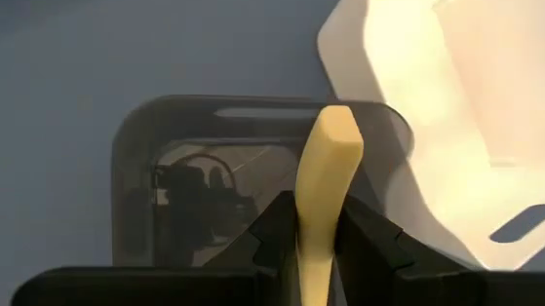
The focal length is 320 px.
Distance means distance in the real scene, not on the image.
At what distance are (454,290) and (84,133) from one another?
0.656ft

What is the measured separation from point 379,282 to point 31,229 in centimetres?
19.1

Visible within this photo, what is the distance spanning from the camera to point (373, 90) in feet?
0.621

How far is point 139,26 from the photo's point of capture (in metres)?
0.199

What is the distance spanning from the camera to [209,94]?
0.209m

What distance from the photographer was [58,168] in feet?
0.596

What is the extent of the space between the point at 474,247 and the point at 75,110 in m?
0.239

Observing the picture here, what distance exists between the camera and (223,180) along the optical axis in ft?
0.688

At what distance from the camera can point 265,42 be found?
0.223m

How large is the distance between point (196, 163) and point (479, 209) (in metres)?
0.230

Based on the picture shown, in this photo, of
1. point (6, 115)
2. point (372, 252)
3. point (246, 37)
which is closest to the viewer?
point (372, 252)

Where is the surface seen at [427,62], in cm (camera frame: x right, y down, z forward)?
(13.3, -7.7, 26.3)

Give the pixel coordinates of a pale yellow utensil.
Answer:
(324, 204)

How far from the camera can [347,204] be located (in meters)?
0.091

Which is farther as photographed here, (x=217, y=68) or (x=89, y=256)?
(x=217, y=68)

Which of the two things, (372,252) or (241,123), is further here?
(241,123)

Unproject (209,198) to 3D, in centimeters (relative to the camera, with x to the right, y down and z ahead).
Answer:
(-4.1, 2.9, 20.6)

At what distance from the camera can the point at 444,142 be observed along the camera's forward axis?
26.3 centimetres
